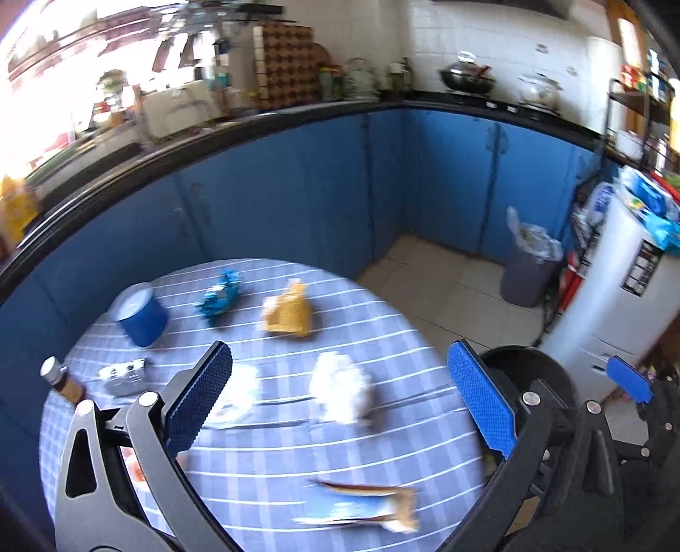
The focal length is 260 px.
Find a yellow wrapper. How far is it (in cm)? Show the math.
Pixel: (289, 314)
Endpoints: (263, 306), (312, 309)
Apparent size = √((312 - 263)² + (309 - 306)²) = 49 px
True size ≈ 5.5 cm
Depth = focal length × true size / apparent size = 260 × 5.5 / 49 = 29.2 cm
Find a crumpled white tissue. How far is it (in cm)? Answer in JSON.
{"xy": [340, 387], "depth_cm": 20.3}
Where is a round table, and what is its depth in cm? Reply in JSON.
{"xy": [298, 446], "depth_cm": 18.7}
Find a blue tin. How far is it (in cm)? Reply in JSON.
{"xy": [143, 312], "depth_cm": 26.2}
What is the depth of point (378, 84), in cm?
123.1
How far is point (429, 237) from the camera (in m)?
1.431
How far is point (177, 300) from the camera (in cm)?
33.9
